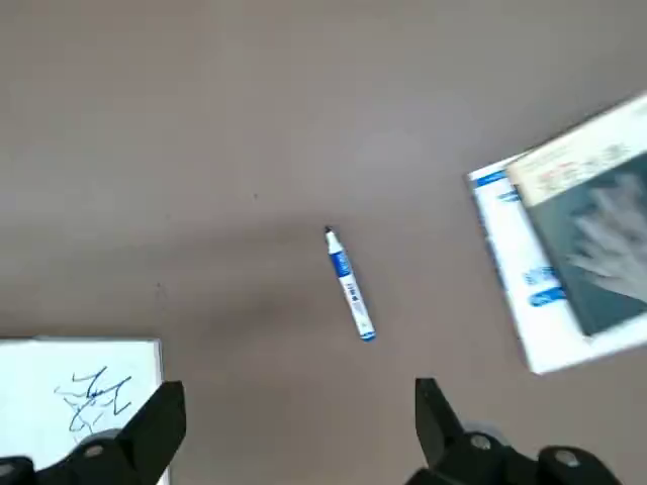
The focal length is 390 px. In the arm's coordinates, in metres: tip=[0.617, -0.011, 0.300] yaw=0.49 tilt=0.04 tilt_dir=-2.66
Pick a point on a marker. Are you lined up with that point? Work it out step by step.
Marker: at (336, 250)
Spot straight below the gripper: (327, 263)
Offset right in the image ≈ 0.010 m
Offset up in the image ≈ 0.016 m
Image right, in the arm's axes = (cos(yaw), sin(yaw)) = (cos(0.49), sin(0.49)) = (0.882, 0.471)
Image up, in the arm's axes = (-sin(yaw), cos(yaw)) = (-0.471, 0.882)
Move = offset right × image right + offset up × image up = 0.010 × (0.882, 0.471) + 0.016 × (-0.471, 0.882) = (0.001, 0.019) m
Goal = tip + move = (0.617, -0.011) + (0.001, 0.019) = (0.618, 0.008) m
Distance to move = √(0.001² + 0.019²) = 0.019 m
Lined up (within 0.02 m)? 0.019 < 0.02, so yes
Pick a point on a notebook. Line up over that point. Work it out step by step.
Notebook: at (68, 389)
Spot straight below the gripper: (327, 263)
Offset right in the image ≈ -0.311 m
Offset up in the image ≈ -0.152 m
Image right, in the arm's axes = (cos(yaw), sin(yaw)) = (cos(0.49), sin(0.49)) = (0.882, 0.471)
Image up, in the arm's axes = (-sin(yaw), cos(yaw)) = (-0.471, 0.882)
Move = offset right × image right + offset up × image up = -0.311 × (0.882, 0.471) + (-0.152) × (-0.471, 0.882) = (-0.203, -0.281) m
Goal = tip + move = (0.617, -0.011) + (-0.203, -0.281) = (0.414, -0.292) m
Distance to move = √((-0.203)² + (-0.281)²) = 0.347 m
Lined up already (within 0.02 m)? 0.347 ≥ 0.02, so no
